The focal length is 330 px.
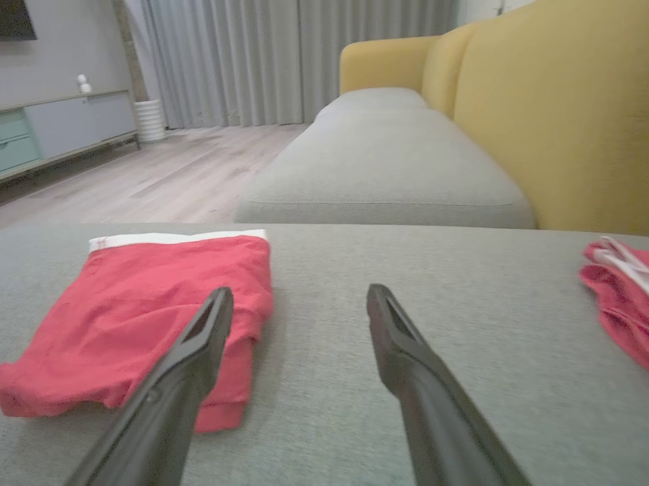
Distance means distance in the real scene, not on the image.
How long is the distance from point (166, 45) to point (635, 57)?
4.247 meters

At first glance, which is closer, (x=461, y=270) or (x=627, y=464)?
(x=627, y=464)

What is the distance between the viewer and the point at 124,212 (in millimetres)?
1562

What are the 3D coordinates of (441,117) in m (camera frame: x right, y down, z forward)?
(0.407, -0.437, 1.239)

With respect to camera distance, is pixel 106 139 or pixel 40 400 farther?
pixel 106 139

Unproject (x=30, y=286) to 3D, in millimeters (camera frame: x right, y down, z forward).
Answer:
(-299, 43, 306)

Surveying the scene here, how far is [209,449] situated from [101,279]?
15.1cm

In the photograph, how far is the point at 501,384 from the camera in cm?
19.8

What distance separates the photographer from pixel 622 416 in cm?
17.9

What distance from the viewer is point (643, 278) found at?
0.808ft

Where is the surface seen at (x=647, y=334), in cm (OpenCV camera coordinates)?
(20.3, 5.7, 21.3)

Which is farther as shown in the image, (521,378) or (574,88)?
(574,88)

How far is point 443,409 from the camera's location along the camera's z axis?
64mm

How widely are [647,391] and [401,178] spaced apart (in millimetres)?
501

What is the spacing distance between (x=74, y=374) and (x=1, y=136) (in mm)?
2443

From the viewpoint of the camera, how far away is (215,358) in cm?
8.2

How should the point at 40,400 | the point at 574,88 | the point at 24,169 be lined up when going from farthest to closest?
1. the point at 24,169
2. the point at 574,88
3. the point at 40,400

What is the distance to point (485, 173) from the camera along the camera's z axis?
2.209ft

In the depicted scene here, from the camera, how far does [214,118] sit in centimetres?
391.9

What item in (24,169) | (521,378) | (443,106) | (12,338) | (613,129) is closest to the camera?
(521,378)

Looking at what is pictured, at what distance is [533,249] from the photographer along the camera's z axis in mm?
346

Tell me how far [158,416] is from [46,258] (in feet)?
1.388

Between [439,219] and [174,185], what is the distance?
1.729 meters
